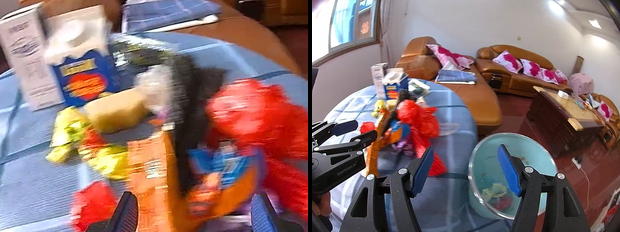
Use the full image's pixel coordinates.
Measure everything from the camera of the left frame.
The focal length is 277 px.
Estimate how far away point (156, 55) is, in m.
0.360
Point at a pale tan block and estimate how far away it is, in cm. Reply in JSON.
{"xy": [113, 108], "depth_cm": 26.4}
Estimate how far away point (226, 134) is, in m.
0.173
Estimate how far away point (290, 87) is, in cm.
30.0
